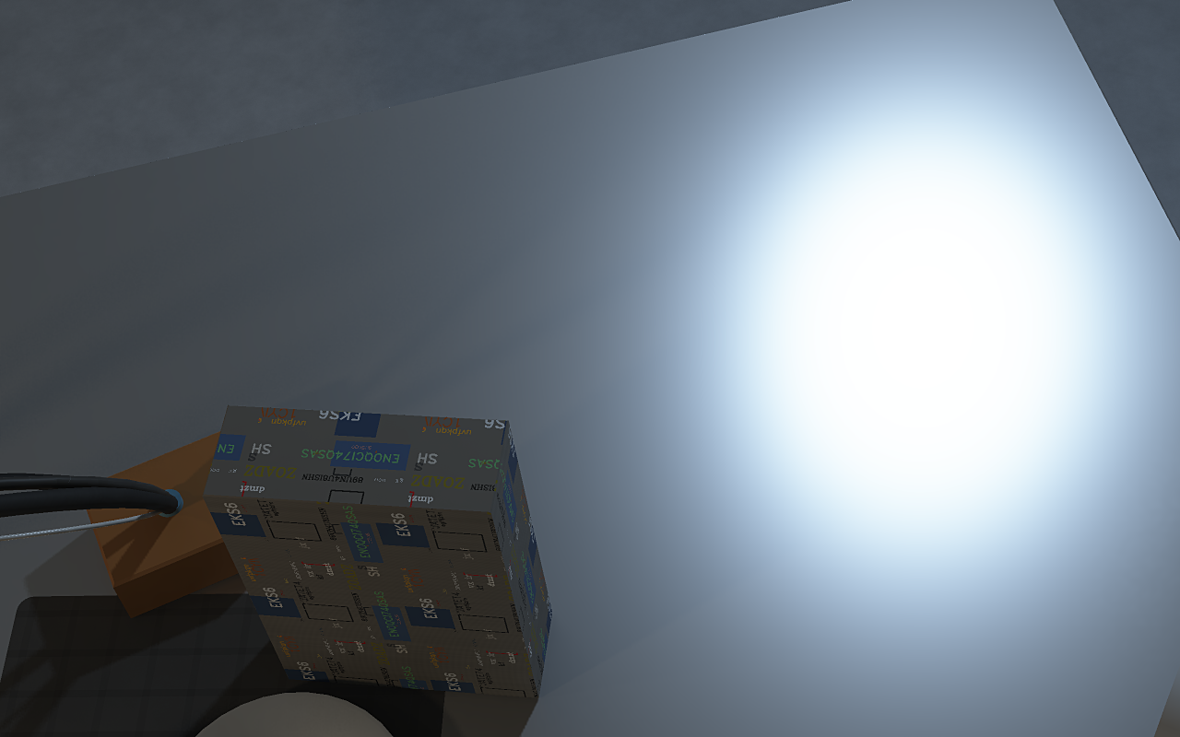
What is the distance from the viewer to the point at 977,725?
124.2 centimetres

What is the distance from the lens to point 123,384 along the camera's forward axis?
4.787 ft

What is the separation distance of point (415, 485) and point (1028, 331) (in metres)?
0.51

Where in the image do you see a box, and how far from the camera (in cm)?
[384,547], 114.6 cm

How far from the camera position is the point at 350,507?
3.651 ft

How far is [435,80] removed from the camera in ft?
9.05

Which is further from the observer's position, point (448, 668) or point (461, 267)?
point (461, 267)

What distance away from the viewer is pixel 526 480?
1378 mm

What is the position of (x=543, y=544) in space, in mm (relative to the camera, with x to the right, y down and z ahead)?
(-31, 118, 1347)

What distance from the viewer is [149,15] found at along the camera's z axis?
9.471 ft

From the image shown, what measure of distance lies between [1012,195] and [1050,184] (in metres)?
0.03

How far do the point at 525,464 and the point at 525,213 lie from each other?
0.740 feet

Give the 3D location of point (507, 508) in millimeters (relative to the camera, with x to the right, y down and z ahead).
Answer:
(-47, 80, 1144)

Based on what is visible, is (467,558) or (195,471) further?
(195,471)

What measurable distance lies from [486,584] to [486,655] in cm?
9.1

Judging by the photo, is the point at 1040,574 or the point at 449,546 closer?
the point at 449,546

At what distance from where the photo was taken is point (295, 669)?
1292 millimetres

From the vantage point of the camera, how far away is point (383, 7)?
2850 mm
